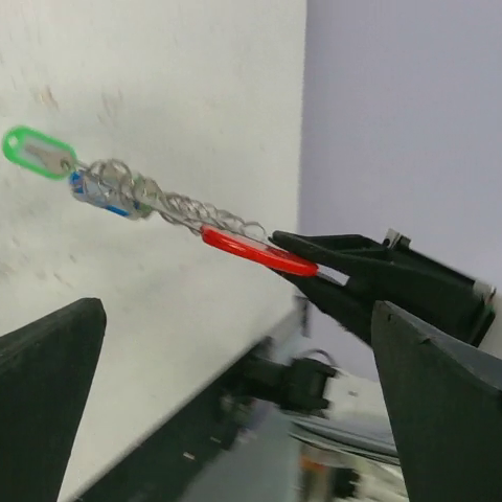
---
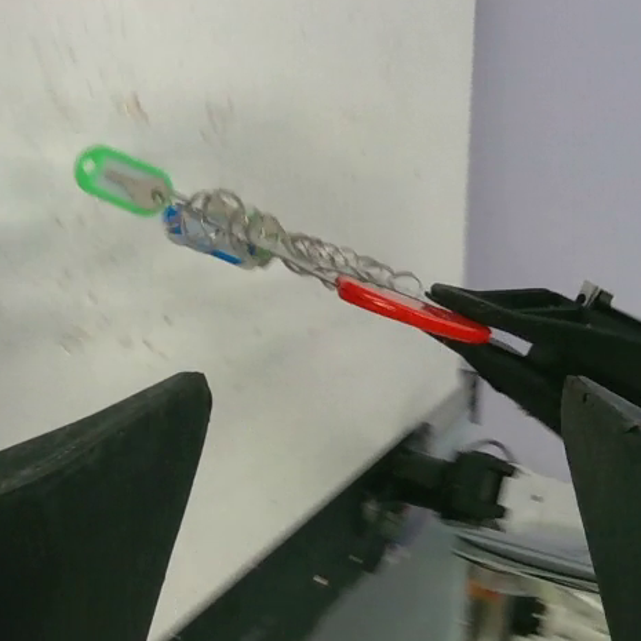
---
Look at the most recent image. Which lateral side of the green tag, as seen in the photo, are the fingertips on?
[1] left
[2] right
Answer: [2]
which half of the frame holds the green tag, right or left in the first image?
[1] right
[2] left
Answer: [2]
